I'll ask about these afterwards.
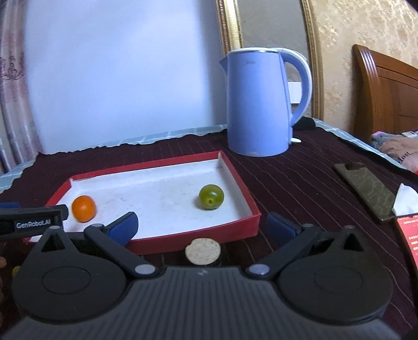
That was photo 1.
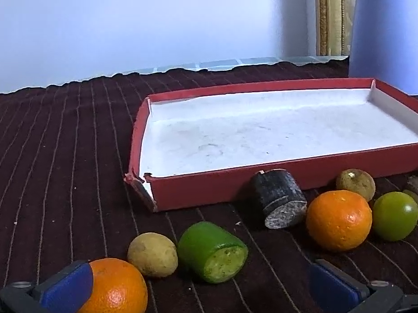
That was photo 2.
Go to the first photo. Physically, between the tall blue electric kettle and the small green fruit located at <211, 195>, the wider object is the tall blue electric kettle.
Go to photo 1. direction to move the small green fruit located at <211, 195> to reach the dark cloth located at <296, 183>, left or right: right
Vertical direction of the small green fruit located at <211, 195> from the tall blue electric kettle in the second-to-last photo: down
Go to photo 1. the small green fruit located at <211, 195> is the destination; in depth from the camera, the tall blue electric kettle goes closer
